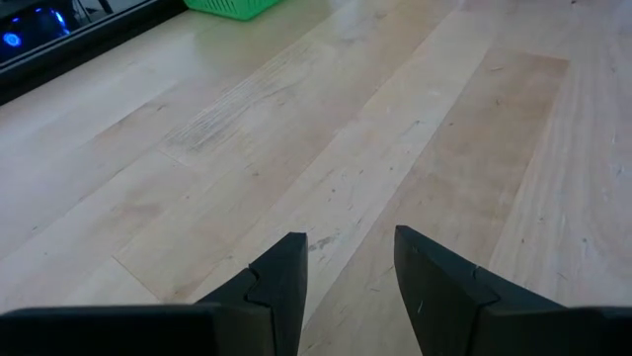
**In this picture, how far from the camera is pixel (248, 76)?**
0.231 m

**Which of pixel (288, 210) and pixel (404, 248) is the camera farther from?**
Pixel (288, 210)

**Distance of pixel (109, 176) from the lens?**
0.178 m

